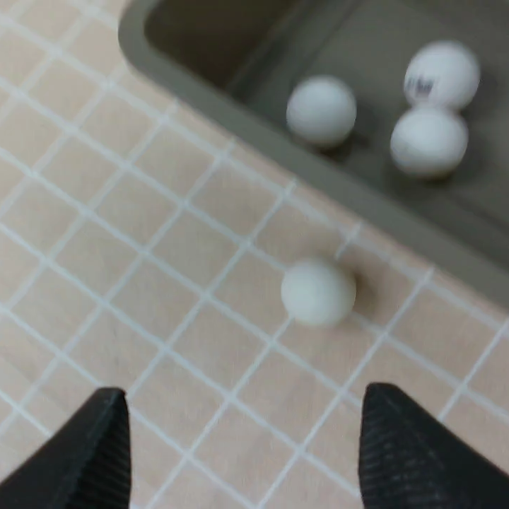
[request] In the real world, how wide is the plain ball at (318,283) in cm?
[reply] About 3.8 cm
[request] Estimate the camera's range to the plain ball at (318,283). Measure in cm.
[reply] About 33.0 cm
